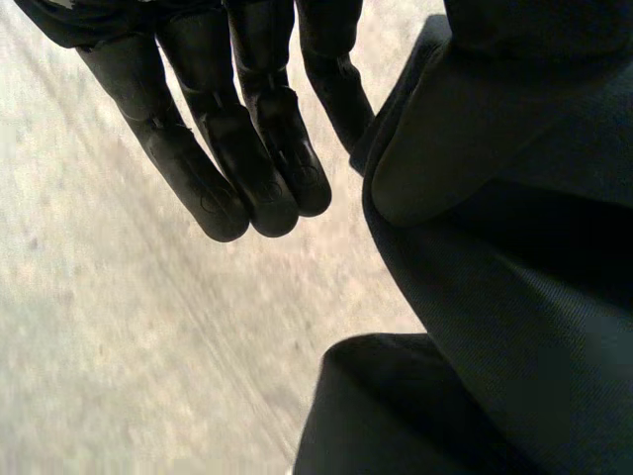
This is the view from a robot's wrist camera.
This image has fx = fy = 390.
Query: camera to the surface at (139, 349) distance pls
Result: The depth is 21.6 inches.
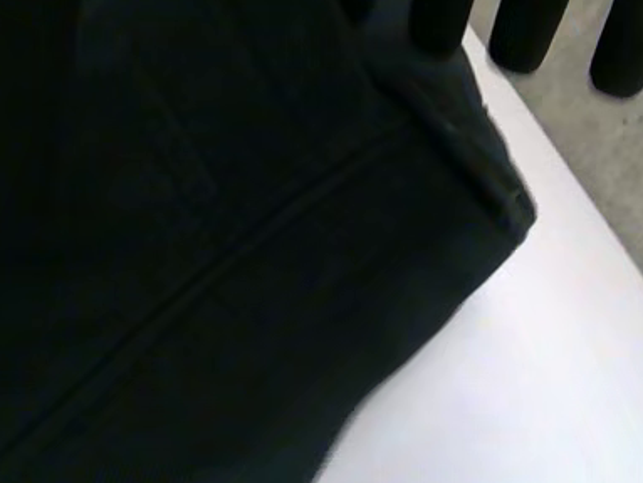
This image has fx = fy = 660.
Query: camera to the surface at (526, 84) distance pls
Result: The depth is 21.7 inches.
